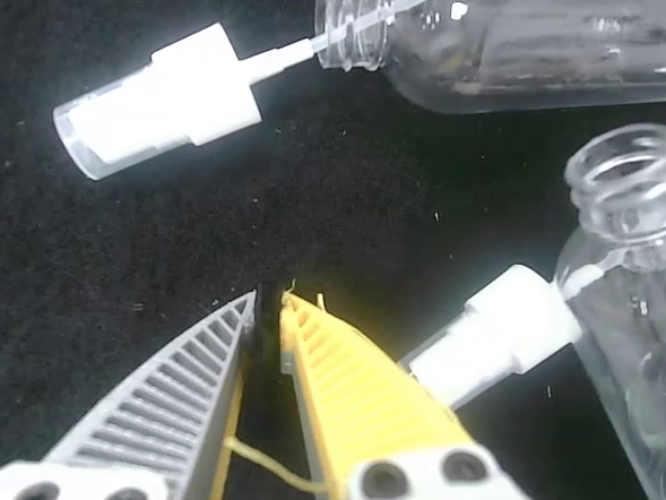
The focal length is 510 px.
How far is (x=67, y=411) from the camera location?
0.416 ft

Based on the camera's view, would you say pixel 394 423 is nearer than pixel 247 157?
Yes

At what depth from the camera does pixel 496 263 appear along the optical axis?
144 mm

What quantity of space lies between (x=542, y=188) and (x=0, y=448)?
15.6 cm

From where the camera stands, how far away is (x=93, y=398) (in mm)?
128

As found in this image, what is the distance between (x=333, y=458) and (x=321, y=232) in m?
0.066

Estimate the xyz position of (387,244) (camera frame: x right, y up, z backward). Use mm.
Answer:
(15, 1, -140)

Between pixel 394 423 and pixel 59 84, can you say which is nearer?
pixel 394 423

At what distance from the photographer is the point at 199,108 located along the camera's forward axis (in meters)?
0.110

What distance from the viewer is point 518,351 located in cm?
12.3

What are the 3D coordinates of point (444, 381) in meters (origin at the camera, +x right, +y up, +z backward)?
(0.027, -0.031, -0.125)

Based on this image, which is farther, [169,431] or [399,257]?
[399,257]

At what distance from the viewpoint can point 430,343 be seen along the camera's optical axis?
0.131 m

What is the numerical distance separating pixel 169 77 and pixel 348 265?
0.210 ft

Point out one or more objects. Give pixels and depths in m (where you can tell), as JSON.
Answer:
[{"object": "open-necked bottle", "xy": [632, 265]}, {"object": "black table", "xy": [102, 265], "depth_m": 0.128}]

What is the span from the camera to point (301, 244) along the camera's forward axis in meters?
0.136

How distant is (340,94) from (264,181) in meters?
0.032

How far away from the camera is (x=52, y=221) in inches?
4.98
